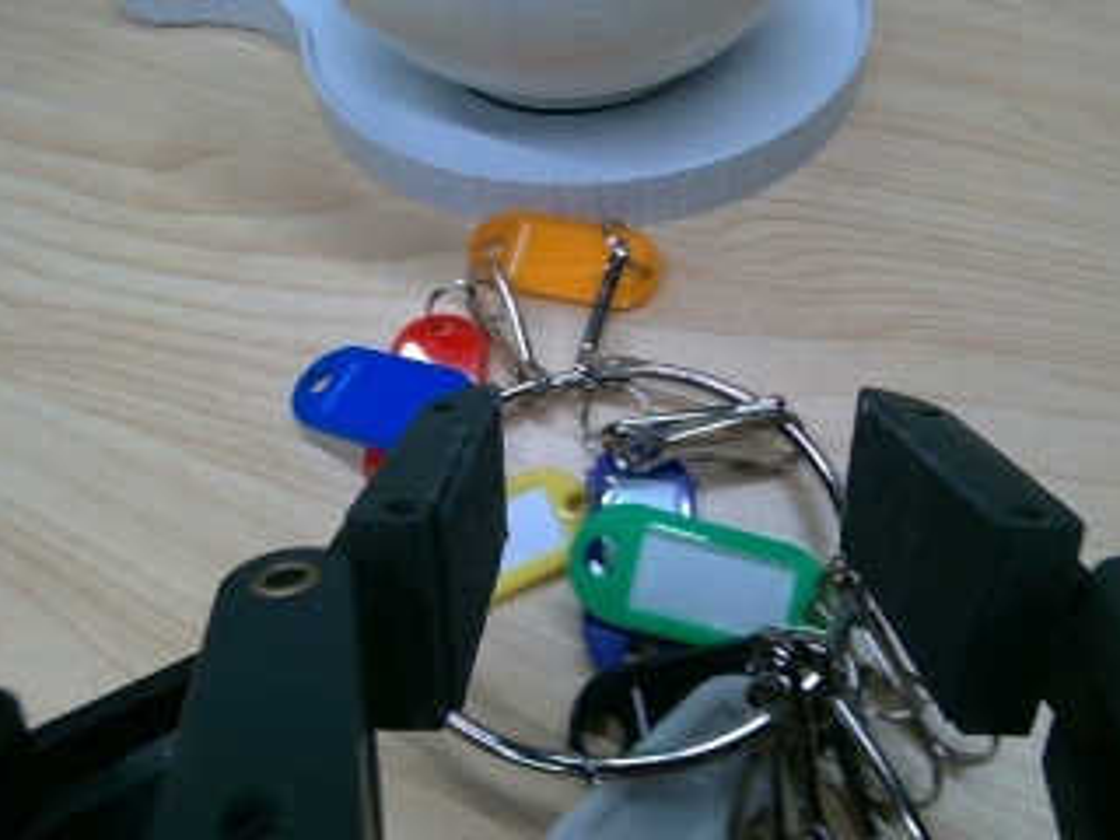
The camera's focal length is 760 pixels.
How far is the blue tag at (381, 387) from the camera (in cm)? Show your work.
True span ≈ 1.9 cm
Endpoints: (369, 441), (389, 356)
Span in pixels = √((389 − 369)² + (441 − 356)²) = 87 px
Distance = focal length × true span ÷ span in pixels = 760 × 1.9 ÷ 87 = 16.6 cm
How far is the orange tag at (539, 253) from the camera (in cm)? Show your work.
True span ≈ 4.8 cm
Endpoints: (470, 243), (660, 272)
Span in pixels = √((660 − 470)² + (272 − 243)²) = 192 px
Distance = focal length × true span ÷ span in pixels = 760 × 4.8 ÷ 192 = 19.0 cm
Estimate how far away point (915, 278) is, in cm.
18.4
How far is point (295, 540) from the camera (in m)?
0.151
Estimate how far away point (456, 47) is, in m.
0.164
